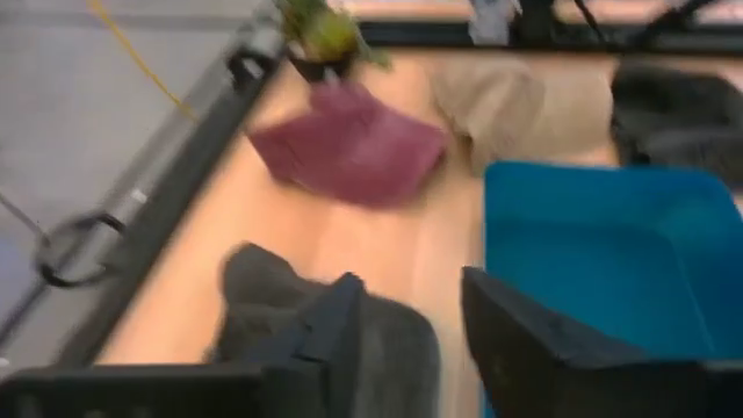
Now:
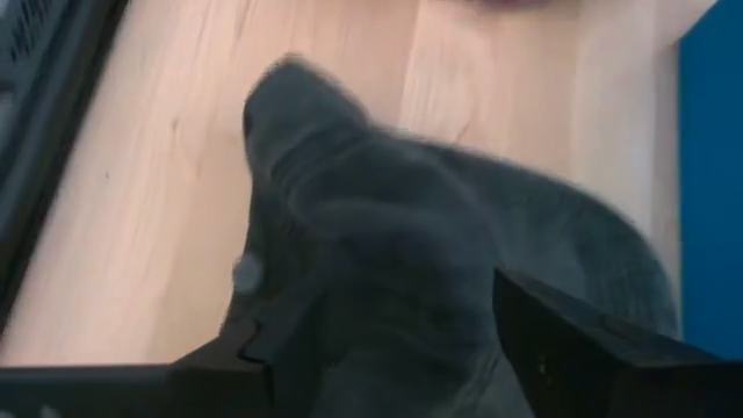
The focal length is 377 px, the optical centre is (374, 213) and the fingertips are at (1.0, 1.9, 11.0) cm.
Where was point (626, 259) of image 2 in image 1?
[412, 339]
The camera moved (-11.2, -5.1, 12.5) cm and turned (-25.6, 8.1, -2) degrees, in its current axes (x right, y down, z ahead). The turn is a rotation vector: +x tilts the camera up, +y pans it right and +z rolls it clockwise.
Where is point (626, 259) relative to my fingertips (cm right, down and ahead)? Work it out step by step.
In image 1: (412, 339)
Lens distortion: small
With the camera's turn undone = (412, 339) rotated by (25.6, -8.1, 2) degrees = (356, 166)
Disparity in x = 356 - 626 = -270 px
Pixels from centre = 356 - 374 = -18 px
Depth = (focal length * move right - pixels from centre * move ahead) / disparity = (377 * (-11.2) - (-18) * 12.5) / (-270) = (-4222.4 - (-225)) / (-270) = -3997.4 / (-270) = 14.8 cm
Right of the camera = (x - centre x) * depth / focal length = (626 - 374) * 14.8 / 377 = 9.9 cm
Down from the camera = (y - centre y) * depth / focal length = (259 - 213) * 14.8 / 377 = 1.8 cm
From the fingertips = (right, down, depth) - fingertips = (9.9, 1.8, 14.8) - (1.0, 1.9, 11.0) = (8.9, -0.1, 3.8) cm
Is that point where the fingertips would close? no
